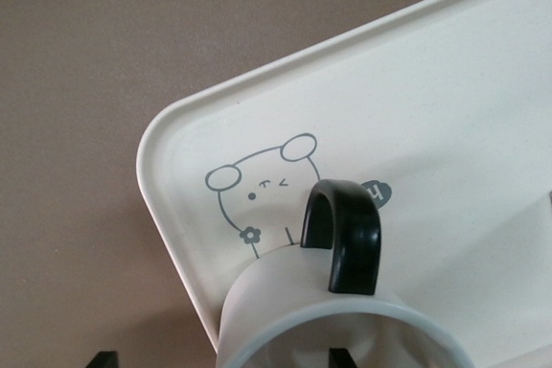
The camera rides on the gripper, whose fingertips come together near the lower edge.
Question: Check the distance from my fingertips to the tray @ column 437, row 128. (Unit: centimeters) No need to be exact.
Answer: 15 cm

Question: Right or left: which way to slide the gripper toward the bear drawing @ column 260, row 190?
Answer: Right

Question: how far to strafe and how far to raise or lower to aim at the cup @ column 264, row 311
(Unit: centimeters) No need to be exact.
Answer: 2 cm to the right, 3 cm up

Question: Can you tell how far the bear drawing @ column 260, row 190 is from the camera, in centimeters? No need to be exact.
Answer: 19 cm

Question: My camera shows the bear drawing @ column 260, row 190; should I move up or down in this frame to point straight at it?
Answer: Up

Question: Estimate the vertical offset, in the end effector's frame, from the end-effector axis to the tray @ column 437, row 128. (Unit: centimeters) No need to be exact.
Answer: 11 cm up

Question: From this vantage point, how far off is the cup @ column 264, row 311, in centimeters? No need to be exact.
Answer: 13 cm

